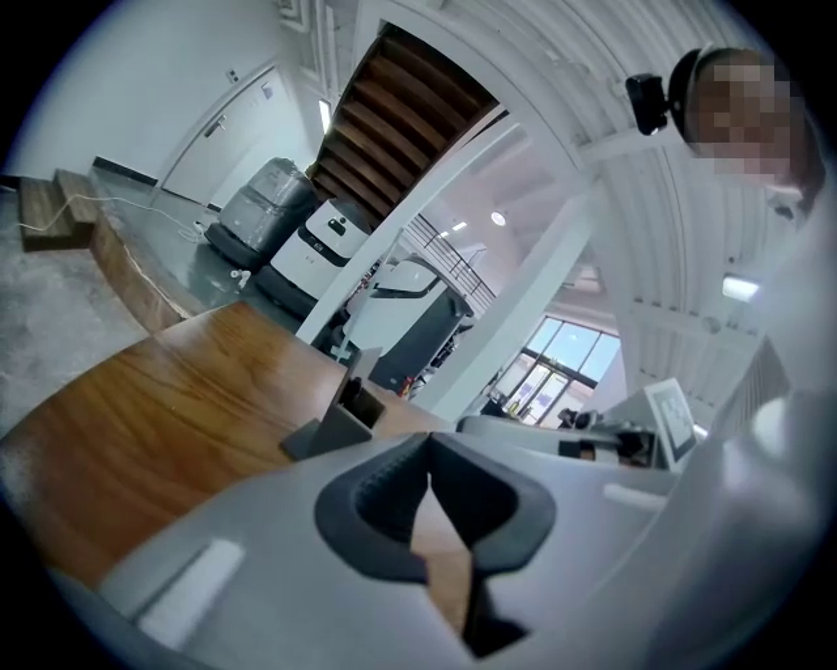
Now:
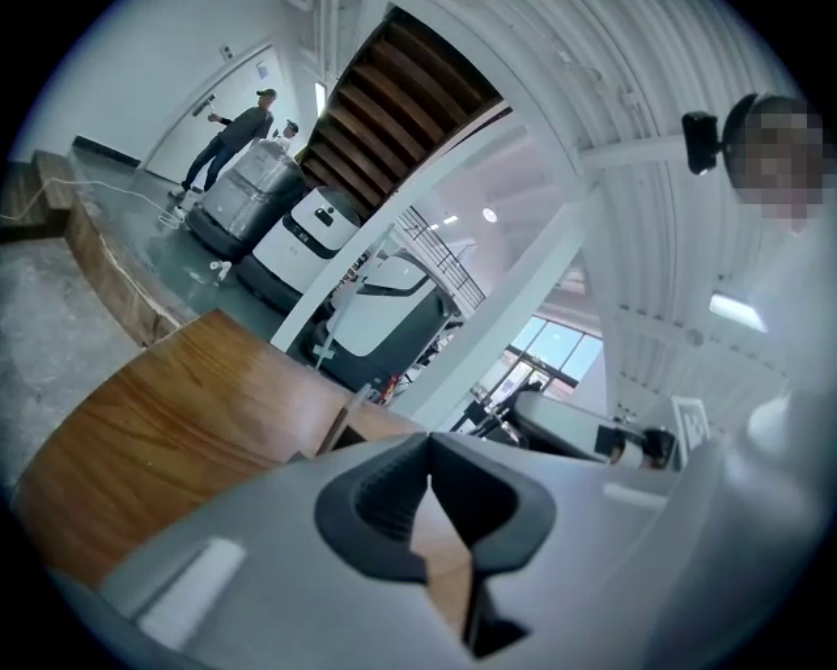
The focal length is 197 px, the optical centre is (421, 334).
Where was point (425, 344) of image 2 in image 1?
[439, 346]
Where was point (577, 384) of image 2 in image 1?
[596, 384]
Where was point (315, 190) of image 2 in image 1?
[327, 202]
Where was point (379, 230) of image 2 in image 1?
[390, 239]
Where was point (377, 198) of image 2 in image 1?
[386, 208]
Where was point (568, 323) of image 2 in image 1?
[584, 323]
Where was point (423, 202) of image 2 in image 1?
[430, 209]
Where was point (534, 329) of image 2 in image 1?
[550, 330]
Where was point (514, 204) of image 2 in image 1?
[522, 206]
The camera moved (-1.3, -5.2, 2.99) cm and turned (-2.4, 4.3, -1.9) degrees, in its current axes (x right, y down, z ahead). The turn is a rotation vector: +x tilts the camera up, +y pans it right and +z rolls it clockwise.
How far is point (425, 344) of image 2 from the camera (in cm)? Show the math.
In image 1: (439, 346)
Lens distortion: small
Without the rotation = (439, 346) rotated by (2.4, -4.3, 1.9) degrees = (424, 338)
Shift in y = 338 - 344 = -6 px, too small to triangulate
Estimated depth ≈ 150.8 cm
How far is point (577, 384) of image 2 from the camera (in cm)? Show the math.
In image 1: (596, 384)
Lens distortion: too large to triangulate
Estimated depth ≈ 497.7 cm
